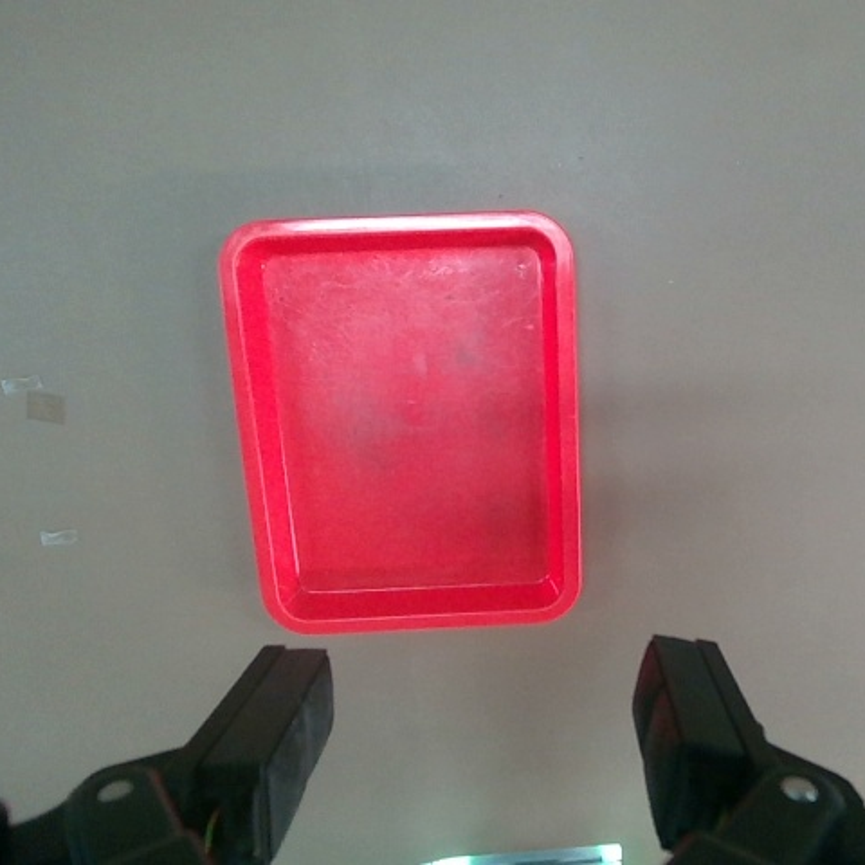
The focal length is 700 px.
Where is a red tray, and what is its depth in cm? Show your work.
Location: (404, 359)
Opposite edges: (395, 218), (410, 627)
Size in pixels = sqrt((410 - 395)**2 + (627 - 218)**2) = 409 px
Physical size ~ 33.0 cm
Distance from the camera = focal length * physical size / size in pixels = 700 * 33.0 / 409 = 56.5 cm
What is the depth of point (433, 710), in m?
0.635
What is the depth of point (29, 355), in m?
0.551
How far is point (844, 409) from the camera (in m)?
0.585
